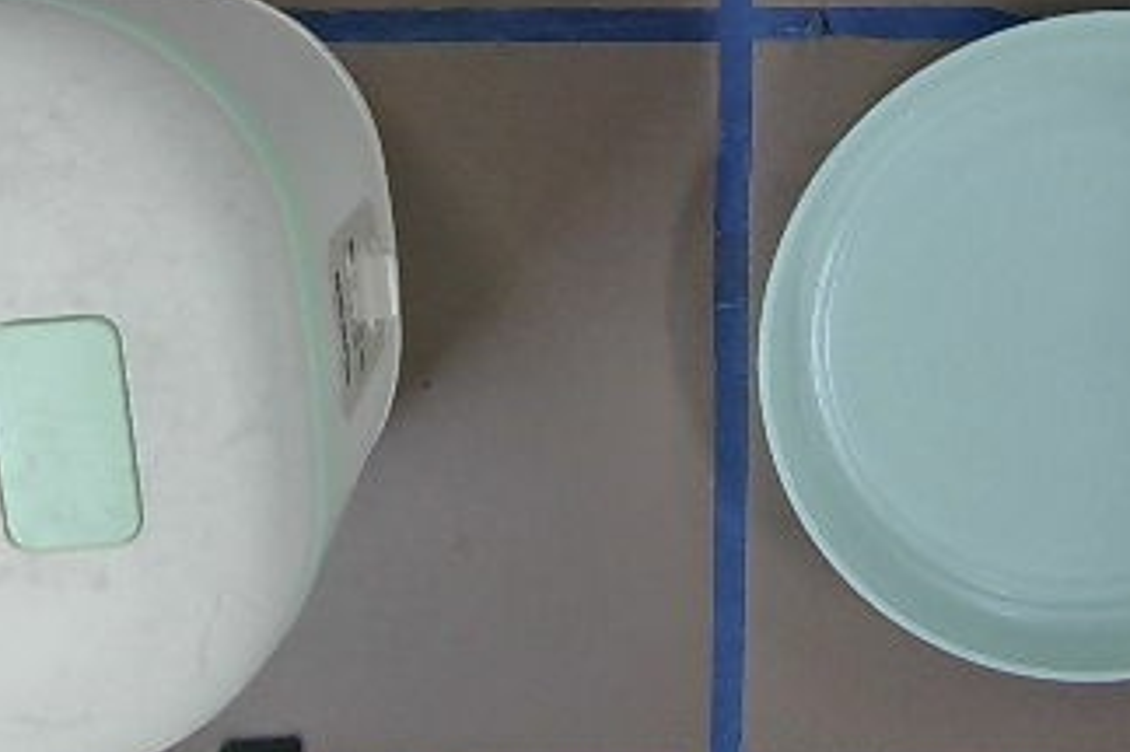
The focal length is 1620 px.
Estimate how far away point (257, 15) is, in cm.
42.7
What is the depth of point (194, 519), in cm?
31.6
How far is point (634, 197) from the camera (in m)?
0.491
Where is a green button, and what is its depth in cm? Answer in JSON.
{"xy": [54, 376], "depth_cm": 30.7}
